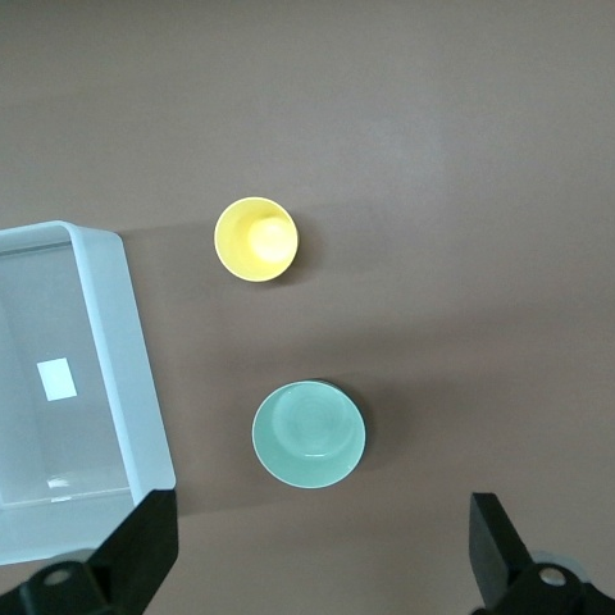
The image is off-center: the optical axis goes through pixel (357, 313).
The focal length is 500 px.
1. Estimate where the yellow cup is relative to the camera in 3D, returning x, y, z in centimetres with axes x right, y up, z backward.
(-10.9, 8.8, -53.2)
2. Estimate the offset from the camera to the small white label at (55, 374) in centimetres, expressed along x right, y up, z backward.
(-34.6, -7.1, -56.5)
